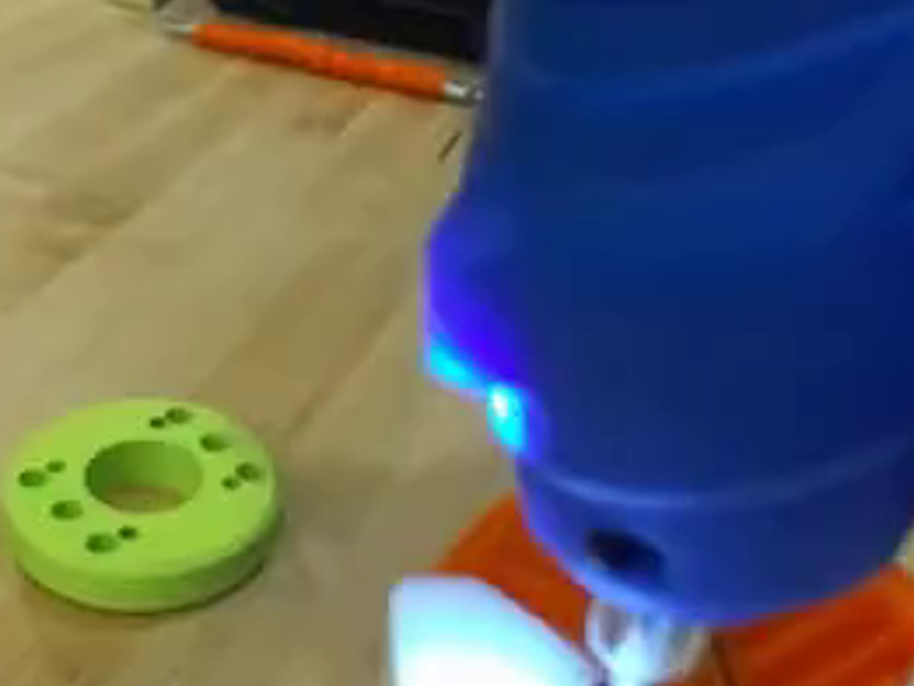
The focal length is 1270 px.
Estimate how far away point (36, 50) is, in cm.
75.0
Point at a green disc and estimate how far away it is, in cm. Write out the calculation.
Position in the image: (141, 477)
Opposite edges: (1, 505), (278, 505)
Size in the image = 278 - 1 = 277 px
Physical size: about 8.6 cm
Depth = focal length * physical size / size in the image = 1270 * 8.6 / 277 = 39.4 cm
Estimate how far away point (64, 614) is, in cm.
38.5
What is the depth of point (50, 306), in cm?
52.5
